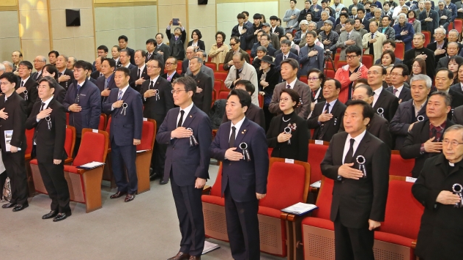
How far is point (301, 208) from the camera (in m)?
4.76
